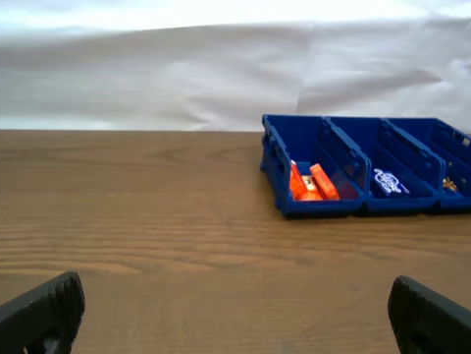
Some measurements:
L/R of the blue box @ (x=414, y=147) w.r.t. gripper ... Right.
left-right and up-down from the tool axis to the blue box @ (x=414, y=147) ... 9.0 inches right, then 3.2 inches down.
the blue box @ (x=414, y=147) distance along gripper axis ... 13.7 inches.
